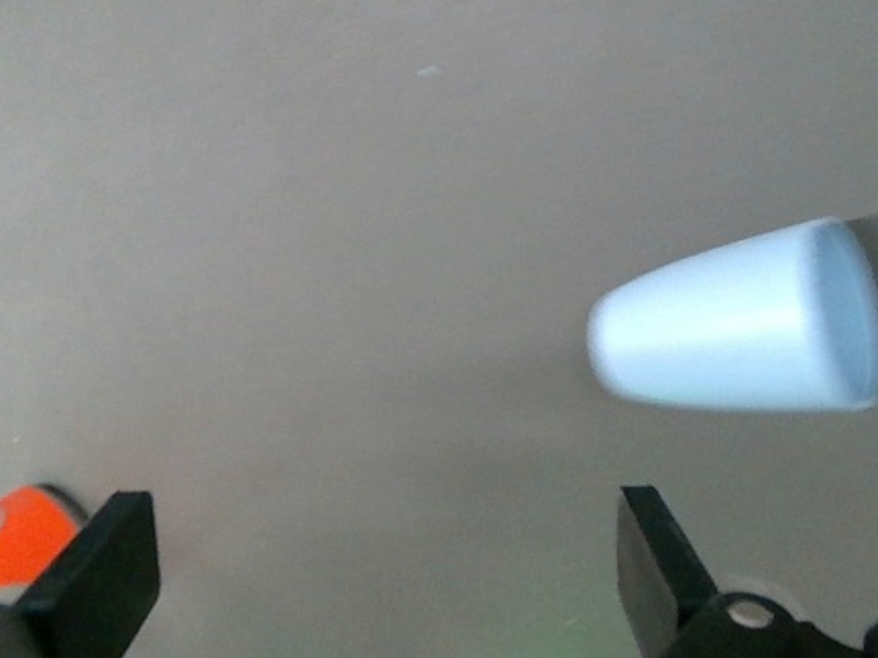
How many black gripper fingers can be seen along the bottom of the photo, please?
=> There are two black gripper fingers.
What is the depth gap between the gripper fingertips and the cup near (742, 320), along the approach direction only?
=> 14.9 centimetres
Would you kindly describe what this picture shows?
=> A white cup lies on its side on a plain grey surface, with two black gripper fingers at the bottom and a partly hidden orange object at the lower left.
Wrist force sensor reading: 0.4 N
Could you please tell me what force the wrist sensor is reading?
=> The wrist force sensor is reading 0.4 N.
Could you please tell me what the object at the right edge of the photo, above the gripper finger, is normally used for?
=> Holding drinks
